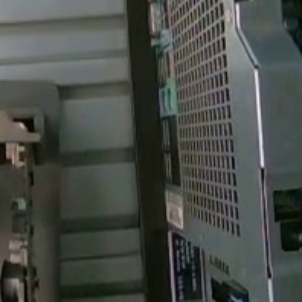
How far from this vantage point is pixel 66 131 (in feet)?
1.163

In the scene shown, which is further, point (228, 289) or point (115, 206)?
point (115, 206)

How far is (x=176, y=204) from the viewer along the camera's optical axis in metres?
0.325

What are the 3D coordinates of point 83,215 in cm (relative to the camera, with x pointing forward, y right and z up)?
(35.7, -4.1, -3.9)

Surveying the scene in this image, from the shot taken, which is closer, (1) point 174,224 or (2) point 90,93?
(1) point 174,224

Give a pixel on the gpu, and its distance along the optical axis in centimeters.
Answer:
[15,301], 27.4 centimeters

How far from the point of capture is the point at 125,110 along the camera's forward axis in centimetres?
36.0

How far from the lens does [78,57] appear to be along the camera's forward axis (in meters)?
0.355

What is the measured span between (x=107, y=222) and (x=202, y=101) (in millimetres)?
125

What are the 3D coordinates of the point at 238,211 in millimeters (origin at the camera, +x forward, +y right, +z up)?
(224, 31, -22)

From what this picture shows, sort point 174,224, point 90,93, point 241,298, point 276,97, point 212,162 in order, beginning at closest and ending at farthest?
point 276,97 < point 241,298 < point 212,162 < point 174,224 < point 90,93

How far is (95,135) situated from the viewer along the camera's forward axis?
1.173ft

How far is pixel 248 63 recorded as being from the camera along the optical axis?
203 mm

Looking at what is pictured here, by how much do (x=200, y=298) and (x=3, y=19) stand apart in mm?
199

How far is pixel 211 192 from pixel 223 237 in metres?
0.022

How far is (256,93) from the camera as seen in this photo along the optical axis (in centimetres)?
19.8

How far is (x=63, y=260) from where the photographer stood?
0.356 m

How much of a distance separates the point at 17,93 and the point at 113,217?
0.305 ft
